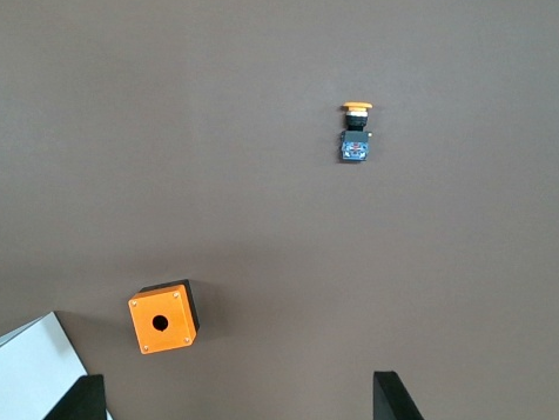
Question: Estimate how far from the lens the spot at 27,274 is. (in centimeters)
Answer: 66.2

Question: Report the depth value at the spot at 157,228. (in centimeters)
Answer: 65.4

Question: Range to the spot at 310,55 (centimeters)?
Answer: 62.6

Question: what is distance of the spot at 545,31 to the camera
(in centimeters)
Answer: 62.0

